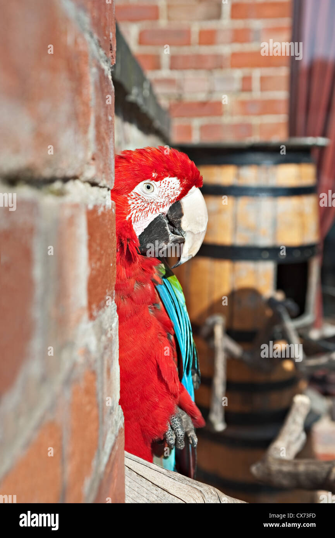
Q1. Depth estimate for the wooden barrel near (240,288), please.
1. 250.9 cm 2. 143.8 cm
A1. 2

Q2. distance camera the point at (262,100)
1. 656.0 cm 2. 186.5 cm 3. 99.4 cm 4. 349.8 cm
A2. 2

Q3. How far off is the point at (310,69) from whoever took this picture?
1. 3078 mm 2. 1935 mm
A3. 2

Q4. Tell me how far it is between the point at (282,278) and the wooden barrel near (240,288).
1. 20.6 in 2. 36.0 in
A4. 1

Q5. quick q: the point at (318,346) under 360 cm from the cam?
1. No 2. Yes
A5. 2

